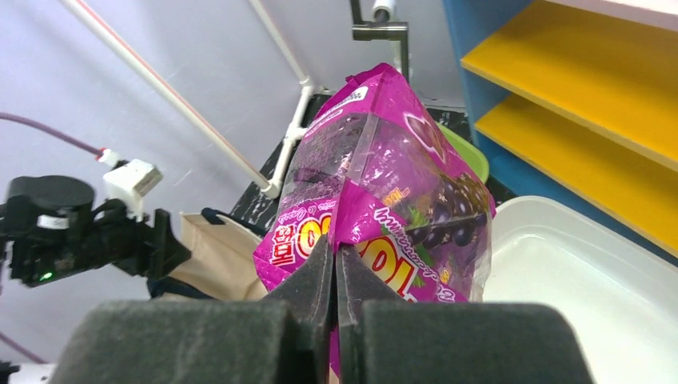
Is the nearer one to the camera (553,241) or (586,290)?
(586,290)

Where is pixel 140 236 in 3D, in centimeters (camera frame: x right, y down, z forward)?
(-26.4, 5.4, 45.7)

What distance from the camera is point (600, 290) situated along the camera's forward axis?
0.49 m

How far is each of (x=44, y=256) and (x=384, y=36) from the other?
534mm

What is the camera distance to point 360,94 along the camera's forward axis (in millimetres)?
174

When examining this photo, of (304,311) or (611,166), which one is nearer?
(304,311)

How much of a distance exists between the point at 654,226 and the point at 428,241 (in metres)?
0.40

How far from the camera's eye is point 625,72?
35.8cm

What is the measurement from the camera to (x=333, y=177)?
5.73 inches

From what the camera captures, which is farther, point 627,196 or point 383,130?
point 627,196

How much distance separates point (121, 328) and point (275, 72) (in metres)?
1.03

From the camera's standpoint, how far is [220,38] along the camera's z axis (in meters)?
0.83

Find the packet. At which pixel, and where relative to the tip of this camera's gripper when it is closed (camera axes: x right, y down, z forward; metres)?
(384, 177), offset (0.021, -0.027, -0.002)

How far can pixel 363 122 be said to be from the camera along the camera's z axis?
0.523 ft

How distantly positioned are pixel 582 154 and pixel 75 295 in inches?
39.44

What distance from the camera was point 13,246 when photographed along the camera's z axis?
350 millimetres

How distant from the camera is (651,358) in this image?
436 mm

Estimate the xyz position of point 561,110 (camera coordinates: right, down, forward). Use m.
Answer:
(0.239, -0.092, 0.370)
